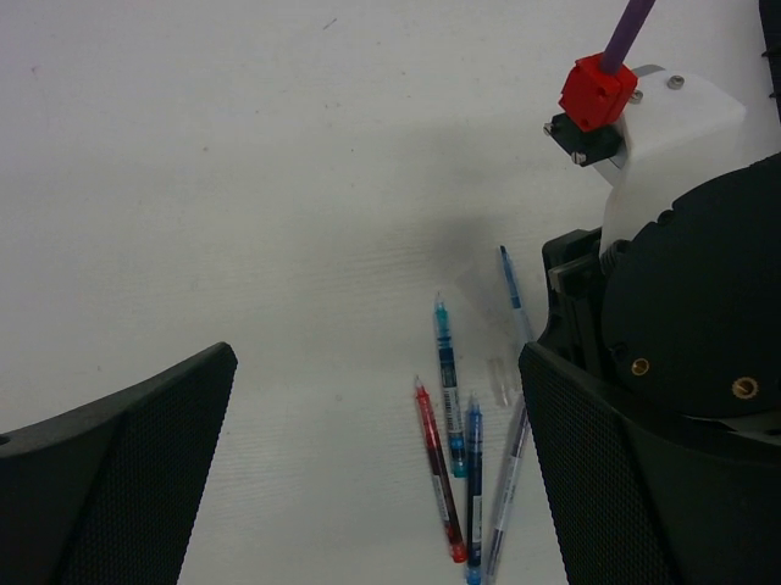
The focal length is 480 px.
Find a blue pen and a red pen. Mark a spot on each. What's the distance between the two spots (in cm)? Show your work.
Blue pen: at (441, 313), depth ≈ 32.2 cm
Red pen: at (446, 502), depth ≈ 31.0 cm
Difference in the image plane ≈ 12.4 cm
Depth difference = 32.2 - 31.0 = 1.2 cm
Distance = √(difference in the image plane² + depth difference²) = √(12.4² + 1.2²) = 12.5 cm
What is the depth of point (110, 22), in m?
0.321
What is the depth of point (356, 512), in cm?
31.0
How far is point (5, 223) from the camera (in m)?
0.305
